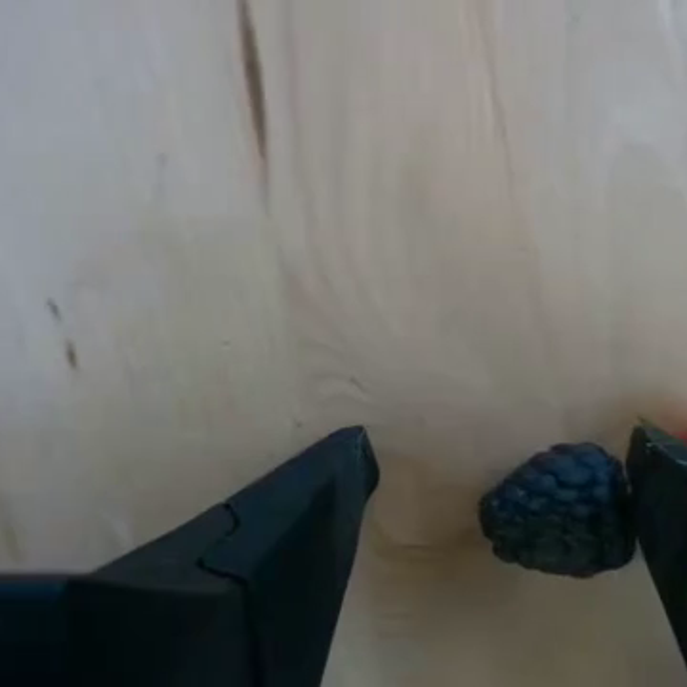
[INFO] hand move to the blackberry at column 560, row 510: right 1 centimetre; down 1 centimetre; back 1 centimetre
